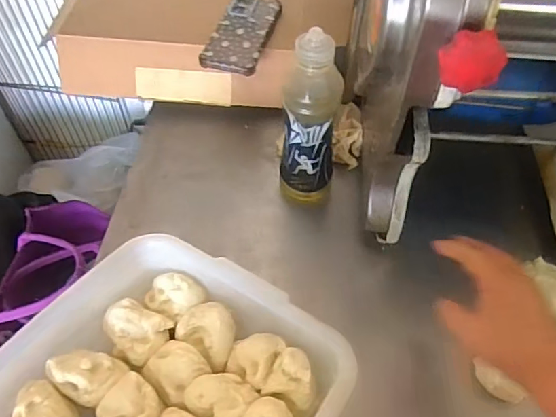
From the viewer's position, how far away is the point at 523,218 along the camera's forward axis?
0.696 meters

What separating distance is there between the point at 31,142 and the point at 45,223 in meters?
0.555

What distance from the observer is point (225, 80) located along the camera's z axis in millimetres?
738

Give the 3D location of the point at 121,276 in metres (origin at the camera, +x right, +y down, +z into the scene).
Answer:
(-0.160, 0.069, 0.508)

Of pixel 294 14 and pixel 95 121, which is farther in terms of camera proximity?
pixel 95 121

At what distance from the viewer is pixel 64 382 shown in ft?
1.488

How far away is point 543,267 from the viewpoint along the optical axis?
560 mm

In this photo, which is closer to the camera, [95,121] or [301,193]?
[301,193]

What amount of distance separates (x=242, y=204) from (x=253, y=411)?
0.998 ft

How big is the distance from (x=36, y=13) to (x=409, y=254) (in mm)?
888

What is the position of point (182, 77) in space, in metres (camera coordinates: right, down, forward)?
(-0.139, -0.191, 0.733)

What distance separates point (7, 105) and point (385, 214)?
1.055 m

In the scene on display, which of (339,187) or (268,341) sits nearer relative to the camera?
(268,341)

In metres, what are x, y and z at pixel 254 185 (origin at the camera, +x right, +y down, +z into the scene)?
(-0.033, -0.032, 0.689)

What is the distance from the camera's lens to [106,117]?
3.959ft

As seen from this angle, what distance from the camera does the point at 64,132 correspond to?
129.3 cm

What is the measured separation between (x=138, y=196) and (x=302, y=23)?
358 millimetres

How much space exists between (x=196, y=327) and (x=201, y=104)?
37.7 centimetres

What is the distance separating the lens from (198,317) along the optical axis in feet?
1.652

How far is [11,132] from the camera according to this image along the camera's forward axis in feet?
4.105

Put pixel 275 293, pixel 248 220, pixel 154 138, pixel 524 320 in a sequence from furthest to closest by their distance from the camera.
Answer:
pixel 154 138, pixel 248 220, pixel 275 293, pixel 524 320

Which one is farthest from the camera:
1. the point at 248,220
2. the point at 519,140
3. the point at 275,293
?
the point at 248,220

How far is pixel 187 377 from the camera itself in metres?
0.466
